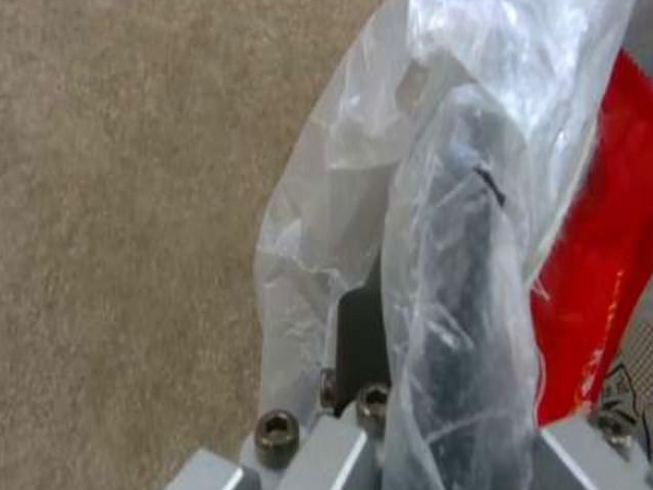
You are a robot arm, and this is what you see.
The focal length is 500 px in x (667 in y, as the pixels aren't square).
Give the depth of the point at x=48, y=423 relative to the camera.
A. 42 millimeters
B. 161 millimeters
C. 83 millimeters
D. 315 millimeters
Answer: D
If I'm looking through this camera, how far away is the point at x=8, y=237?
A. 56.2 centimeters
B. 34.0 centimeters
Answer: B
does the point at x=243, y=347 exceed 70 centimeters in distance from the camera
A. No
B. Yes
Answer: A
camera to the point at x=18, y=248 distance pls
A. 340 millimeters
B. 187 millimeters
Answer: A
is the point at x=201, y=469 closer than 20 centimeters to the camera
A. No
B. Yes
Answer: B
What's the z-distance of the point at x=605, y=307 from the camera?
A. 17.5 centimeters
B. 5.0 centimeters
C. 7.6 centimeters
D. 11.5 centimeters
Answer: A
